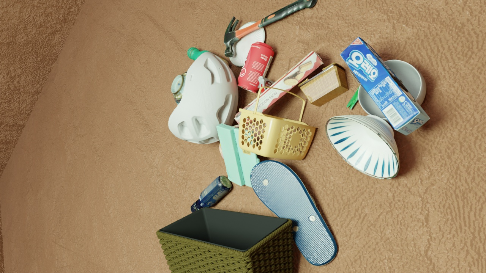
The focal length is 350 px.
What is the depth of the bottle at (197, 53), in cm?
124.4
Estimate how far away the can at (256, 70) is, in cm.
105.8
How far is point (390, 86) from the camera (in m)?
0.68
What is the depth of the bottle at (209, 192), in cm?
107.9
